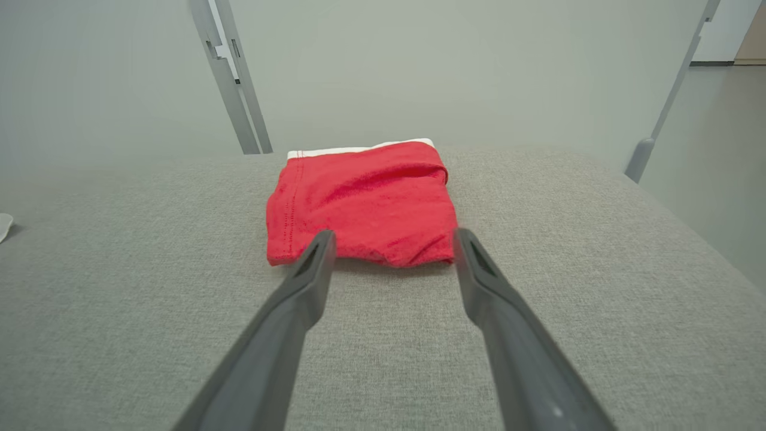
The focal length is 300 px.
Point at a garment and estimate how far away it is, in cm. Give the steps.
Pixel: (362, 192)
Edge pixels: (266, 217), (449, 199)
Apparent size = sqrt((449 - 266)**2 + (217 - 199)**2) = 184 px
Actual size ~ 15.7 cm
Distance = focal length * actual size / apparent size = 300 * 15.7 / 184 = 25.6 cm
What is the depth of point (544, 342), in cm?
6.4
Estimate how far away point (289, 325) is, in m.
0.072
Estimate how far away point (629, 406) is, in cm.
15.1
